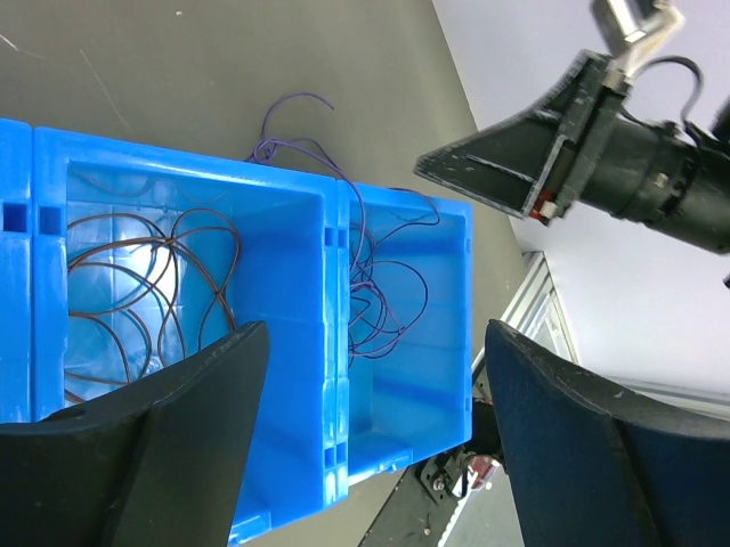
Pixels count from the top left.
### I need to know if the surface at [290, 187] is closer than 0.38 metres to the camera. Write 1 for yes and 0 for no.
1

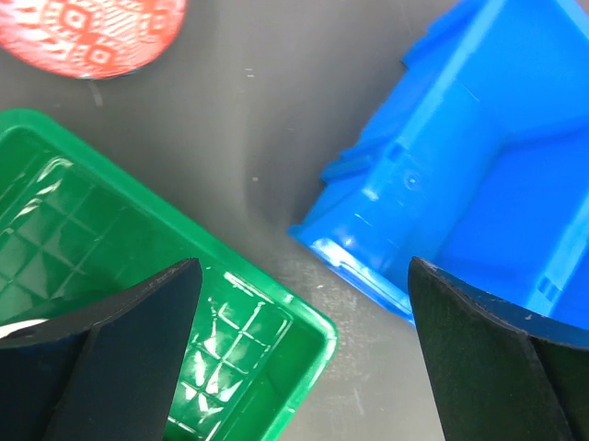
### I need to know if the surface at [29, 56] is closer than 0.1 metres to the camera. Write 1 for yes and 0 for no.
0

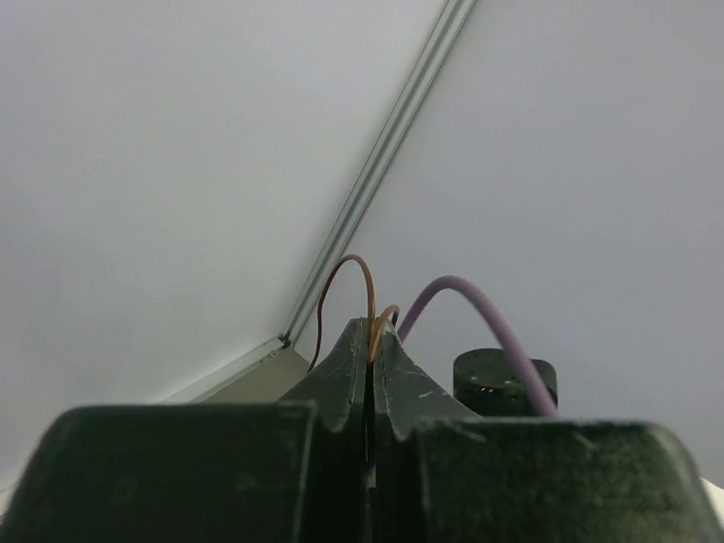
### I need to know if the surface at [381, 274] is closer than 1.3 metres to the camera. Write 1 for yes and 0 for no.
1

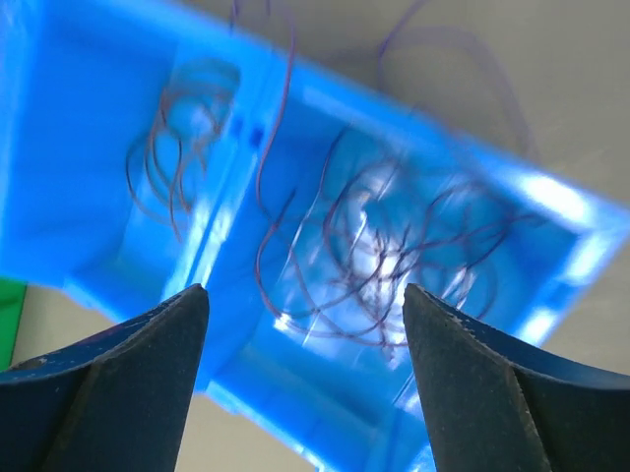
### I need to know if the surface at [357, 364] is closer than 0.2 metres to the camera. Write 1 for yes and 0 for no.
0

